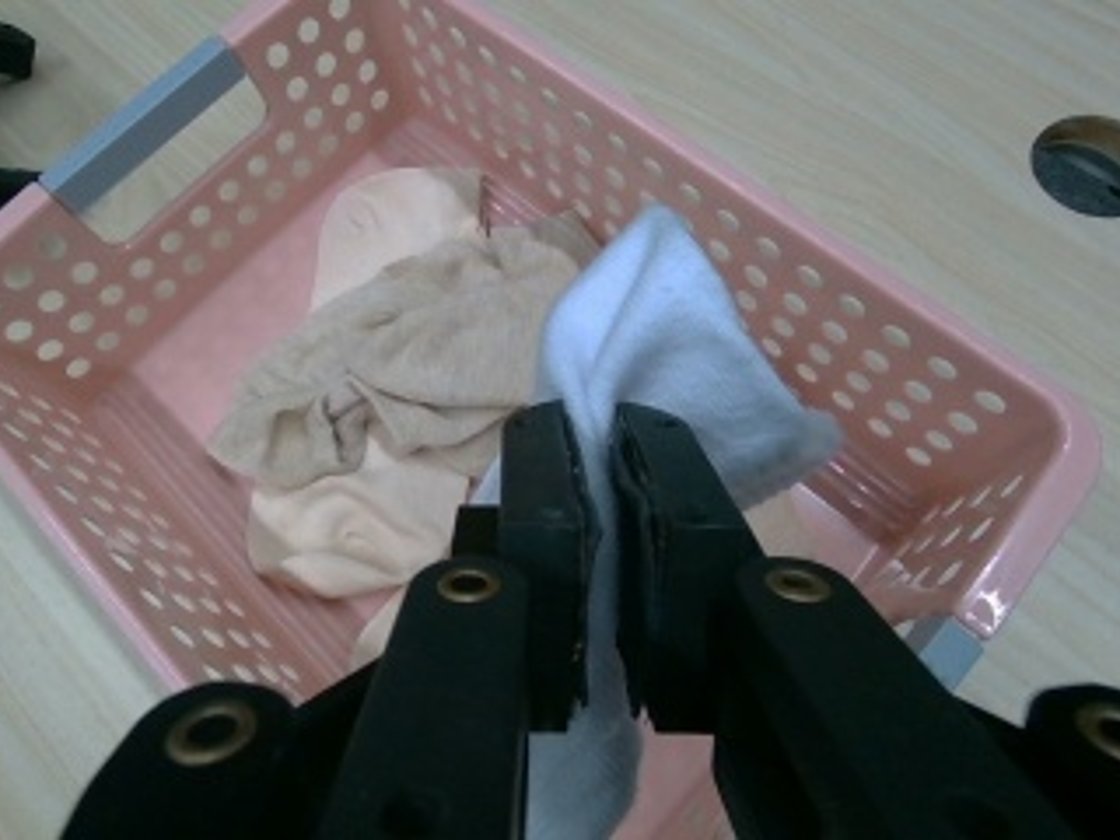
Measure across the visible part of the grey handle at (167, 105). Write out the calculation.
Real size ~ 7.7 cm
Edge pixels: (61, 197), (233, 49)
Size in pixels = sqrt((233 - 61)**2 + (197 - 49)**2) = 227 px
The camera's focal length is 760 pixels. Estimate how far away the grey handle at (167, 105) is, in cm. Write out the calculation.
Depth = focal length * real size / size in pixels = 760 * 7.7 / 227 = 25.8 cm
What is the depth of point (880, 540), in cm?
26.3
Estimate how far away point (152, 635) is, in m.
0.195
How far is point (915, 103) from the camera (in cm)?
32.3
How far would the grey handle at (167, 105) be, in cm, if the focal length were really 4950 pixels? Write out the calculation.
Depth = focal length * real size / size in pixels = 4950 * 7.7 / 227 = 167.9 cm
